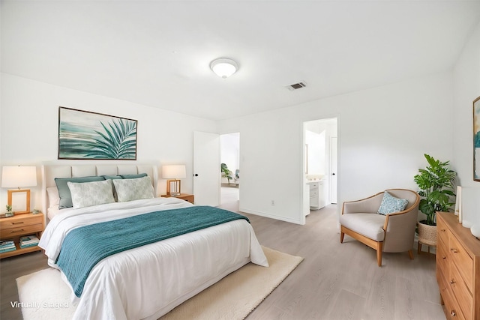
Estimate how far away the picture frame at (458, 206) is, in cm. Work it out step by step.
Edge pixels: (458, 185), (458, 222)
Real span ≈ 32.6 cm
Span in the image = 222 - 185 = 37 px
Focal length ≈ 200 px
Depth = focal length * real span / span in the image = 200 * 32.6 / 37 = 176.2 cm
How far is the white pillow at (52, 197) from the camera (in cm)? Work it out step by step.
Edge pixels: (52, 186), (53, 206)
Real span ≈ 29.2 cm
Span in the image = sqrt((53 - 52)^2 + (206 - 186)^2) = 20 px
Depth = focal length * real span / span in the image = 200 * 29.2 / 20 = 292.0 cm
